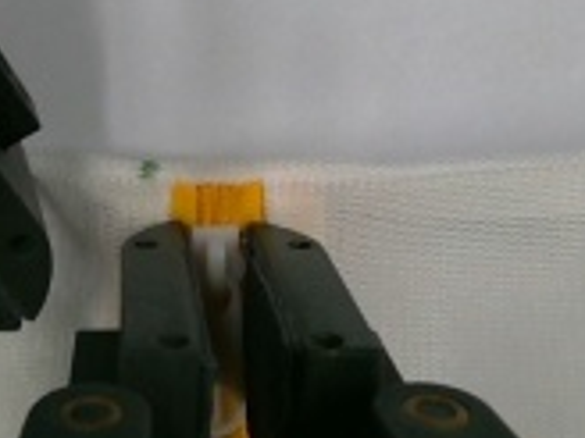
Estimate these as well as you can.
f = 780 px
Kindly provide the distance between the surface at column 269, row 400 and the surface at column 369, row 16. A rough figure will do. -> about 7 cm
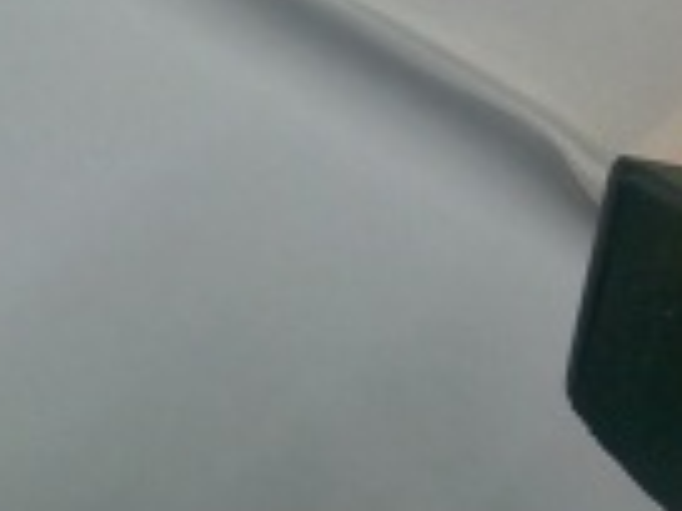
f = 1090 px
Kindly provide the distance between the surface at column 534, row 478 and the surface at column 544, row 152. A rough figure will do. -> about 5 cm
